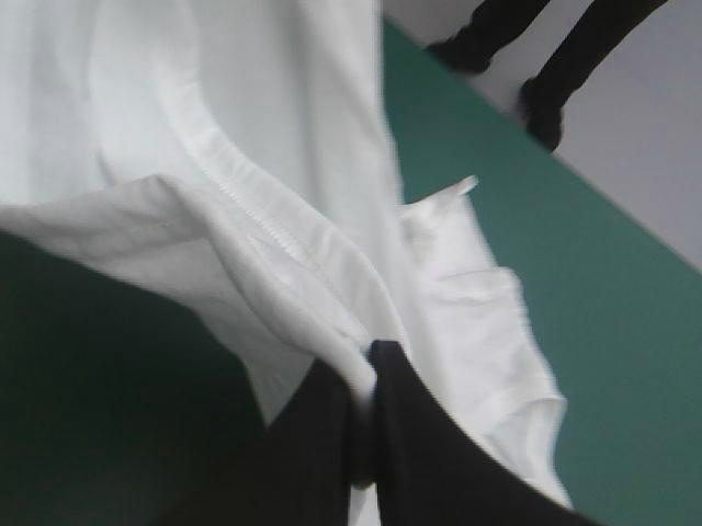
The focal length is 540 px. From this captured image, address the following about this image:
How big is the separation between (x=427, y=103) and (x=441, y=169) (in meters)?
0.10

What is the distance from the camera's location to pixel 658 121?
76.49 inches

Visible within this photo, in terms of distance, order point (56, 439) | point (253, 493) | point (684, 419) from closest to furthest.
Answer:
point (253, 493) → point (56, 439) → point (684, 419)

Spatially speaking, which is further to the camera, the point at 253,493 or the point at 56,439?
the point at 56,439

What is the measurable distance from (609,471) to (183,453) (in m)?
0.39

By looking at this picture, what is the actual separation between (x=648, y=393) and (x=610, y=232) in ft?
0.63

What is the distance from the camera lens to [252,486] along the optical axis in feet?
0.22

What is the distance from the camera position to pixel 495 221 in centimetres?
61.3

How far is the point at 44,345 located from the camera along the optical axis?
1.395 ft

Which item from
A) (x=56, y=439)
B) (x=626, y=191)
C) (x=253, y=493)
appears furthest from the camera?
(x=626, y=191)

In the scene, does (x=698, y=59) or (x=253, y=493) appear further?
(x=698, y=59)

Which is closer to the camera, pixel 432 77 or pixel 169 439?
pixel 169 439

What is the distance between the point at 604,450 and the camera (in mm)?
523

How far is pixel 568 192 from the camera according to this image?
67.0 cm

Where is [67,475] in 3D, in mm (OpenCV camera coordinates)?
(-203, 171, 393)

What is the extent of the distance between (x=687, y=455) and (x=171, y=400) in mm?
498

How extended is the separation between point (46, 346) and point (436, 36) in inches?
65.21

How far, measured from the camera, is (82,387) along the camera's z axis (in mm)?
417

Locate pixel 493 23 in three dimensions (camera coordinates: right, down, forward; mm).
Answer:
(413, -619, 1576)

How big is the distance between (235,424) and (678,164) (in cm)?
191.2

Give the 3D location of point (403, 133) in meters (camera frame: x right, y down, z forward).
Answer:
(0.063, -0.123, 0.637)

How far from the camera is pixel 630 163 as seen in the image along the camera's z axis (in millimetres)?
1802

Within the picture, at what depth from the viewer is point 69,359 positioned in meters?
0.42
